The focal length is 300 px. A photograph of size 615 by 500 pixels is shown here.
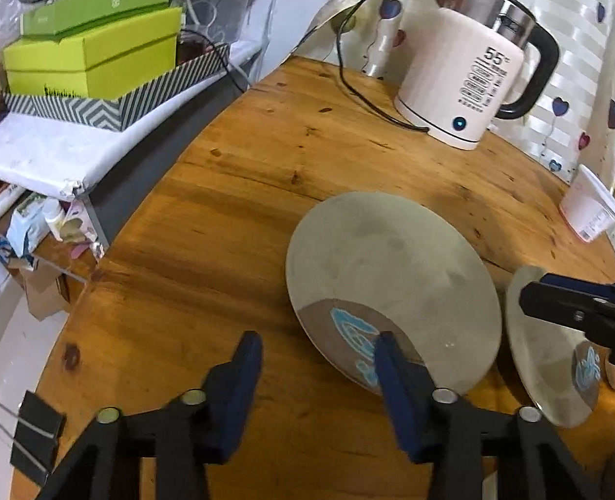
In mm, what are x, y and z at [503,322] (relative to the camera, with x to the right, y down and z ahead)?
(154, 56, 194)

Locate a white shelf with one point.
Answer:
(25, 150)

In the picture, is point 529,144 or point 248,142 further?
point 529,144

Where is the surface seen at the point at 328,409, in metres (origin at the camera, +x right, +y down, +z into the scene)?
(0.010, 0.081, 0.137)

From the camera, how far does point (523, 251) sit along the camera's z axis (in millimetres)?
259

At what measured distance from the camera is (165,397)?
0.12 meters

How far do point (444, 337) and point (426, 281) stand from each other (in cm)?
4.1

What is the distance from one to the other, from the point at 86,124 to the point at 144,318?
9.61 inches

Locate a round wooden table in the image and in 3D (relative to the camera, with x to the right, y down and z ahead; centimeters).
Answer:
(268, 190), at (-3.0, -4.5, 22.1)

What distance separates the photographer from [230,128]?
264 millimetres

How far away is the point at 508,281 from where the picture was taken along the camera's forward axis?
225 mm

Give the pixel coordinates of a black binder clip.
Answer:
[34,432]

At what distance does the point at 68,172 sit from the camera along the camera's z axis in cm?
19.5

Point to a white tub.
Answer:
[592,207]

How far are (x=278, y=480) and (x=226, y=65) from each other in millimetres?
474

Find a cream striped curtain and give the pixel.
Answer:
(610, 33)

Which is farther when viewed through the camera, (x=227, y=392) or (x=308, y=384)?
(x=308, y=384)

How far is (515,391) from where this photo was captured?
0.523 ft

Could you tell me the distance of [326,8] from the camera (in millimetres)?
365

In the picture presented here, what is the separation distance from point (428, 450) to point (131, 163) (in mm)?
340

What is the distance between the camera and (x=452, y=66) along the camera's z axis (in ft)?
0.94
